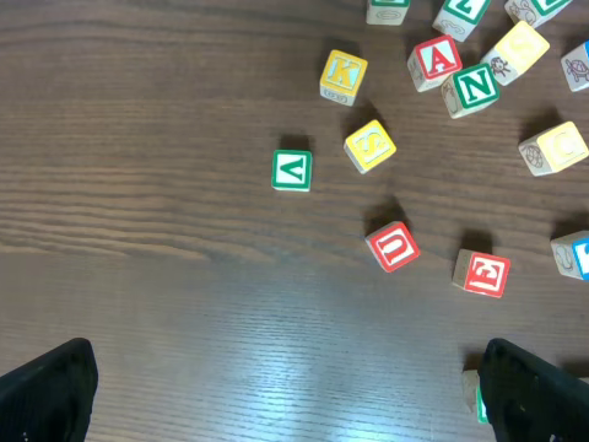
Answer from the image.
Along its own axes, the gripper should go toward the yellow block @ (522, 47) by eighteen centimetres right and six centimetres up.
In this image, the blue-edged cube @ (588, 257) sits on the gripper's right.
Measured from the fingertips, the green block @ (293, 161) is twenty-four centimetres away.
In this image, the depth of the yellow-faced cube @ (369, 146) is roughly thirty-one centimetres.
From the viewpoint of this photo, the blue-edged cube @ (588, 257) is thirty centimetres away.
